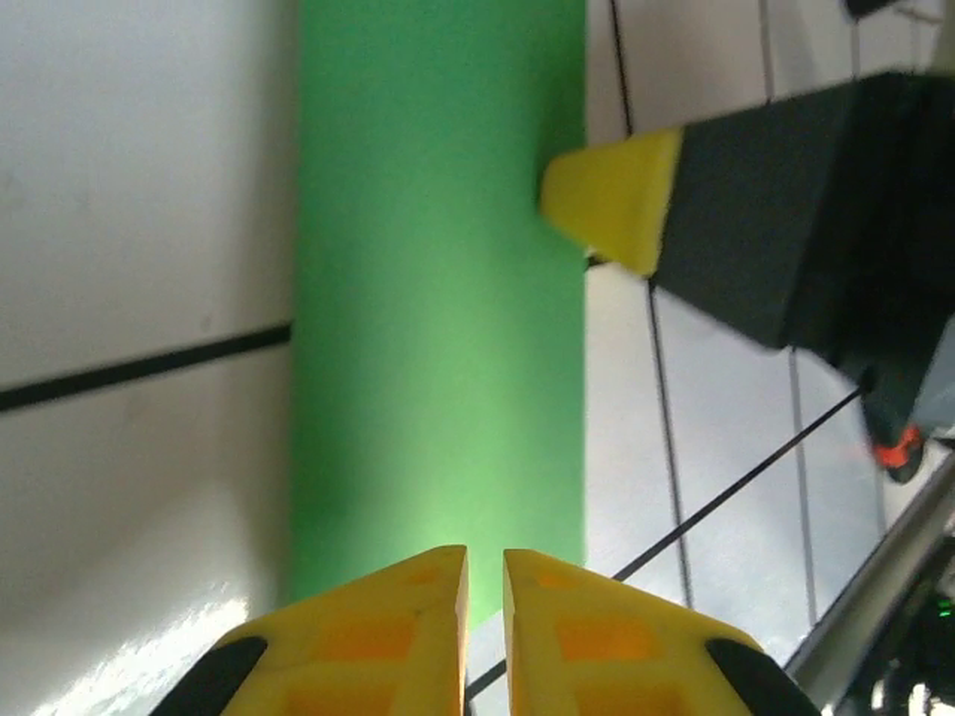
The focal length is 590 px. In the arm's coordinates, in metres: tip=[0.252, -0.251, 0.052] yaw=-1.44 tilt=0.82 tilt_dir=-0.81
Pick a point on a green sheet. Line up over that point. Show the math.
Green sheet: pixel (439, 339)
Going straight down, the gripper lands at: (351, 518)
Gap right in the picture ≈ 0.022 m
Gap up in the picture ≈ 0.038 m
Picture right, in the arm's axes = (cos(yaw), sin(yaw)) = (cos(-1.44), sin(-1.44)) = (0.130, -0.991)
Picture up, in the arm's axes = (-sin(yaw), cos(yaw)) = (0.991, 0.130)
Move = gap right * picture right + gap up * picture up = 0.022 * (0.130, -0.991) + 0.038 * (0.991, 0.130) = (0.041, -0.017) m
Goal = tip + move = (0.252, -0.251) + (0.041, -0.017) = (0.293, -0.268) m
Length of the move = sqrt(0.041^2 + (-0.017)^2) = 0.044 m
Already lined up (within 0.02 m)? 0.044 >= 0.02, so no
